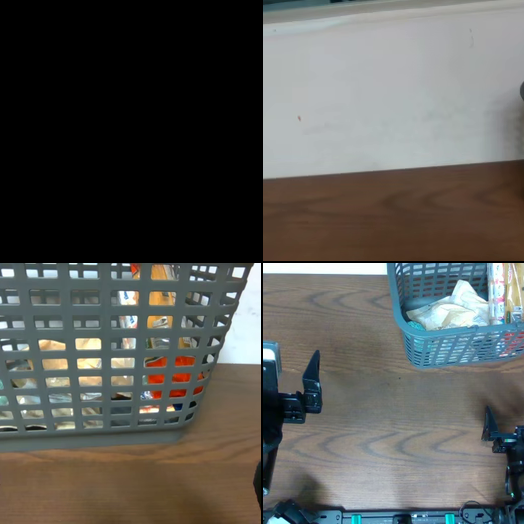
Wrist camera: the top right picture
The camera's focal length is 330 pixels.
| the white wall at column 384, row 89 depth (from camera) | 652 mm |
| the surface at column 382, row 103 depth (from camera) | 671 mm |
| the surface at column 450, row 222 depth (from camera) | 640 mm |
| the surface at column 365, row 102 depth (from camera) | 671 mm |
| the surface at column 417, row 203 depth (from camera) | 688 mm |
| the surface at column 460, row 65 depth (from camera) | 615 mm |
